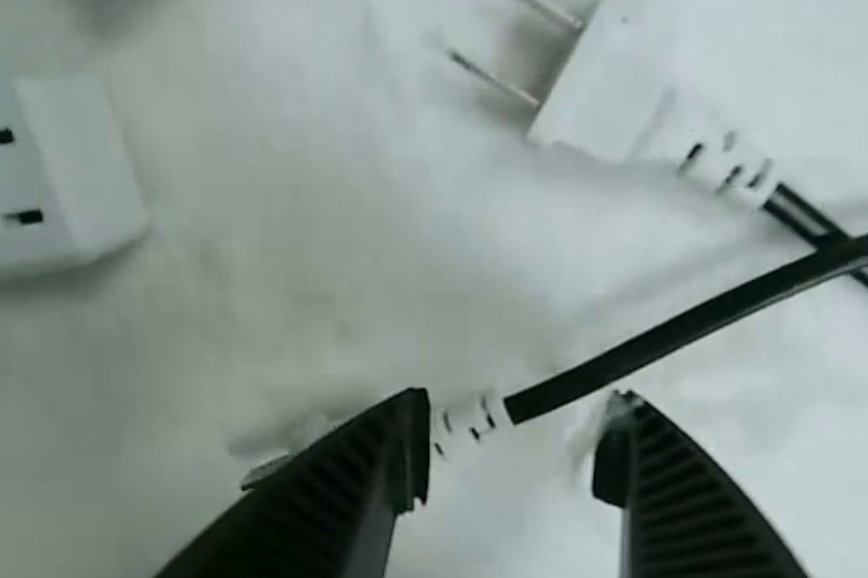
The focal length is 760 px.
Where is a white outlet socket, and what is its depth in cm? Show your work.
Pixel: (34, 189)
Opposite edges: (38, 80), (38, 270)
Size in pixels = 270 − 80 = 190 px
Real size ≈ 2.9 cm
Depth = focal length × real size / size in pixels = 760 × 2.9 / 190 = 11.6 cm
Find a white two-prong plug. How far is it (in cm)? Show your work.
Pixel: (614, 108)
Opposite edges: (601, 158), (643, 16)
Size in pixels = √((643 − 601)² + (158 − 16)²) = 148 px
Real size ≈ 2.3 cm
Depth = focal length × real size / size in pixels = 760 × 2.3 / 148 = 11.8 cm
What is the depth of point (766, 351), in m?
0.14
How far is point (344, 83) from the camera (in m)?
0.13
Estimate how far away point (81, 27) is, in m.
0.13
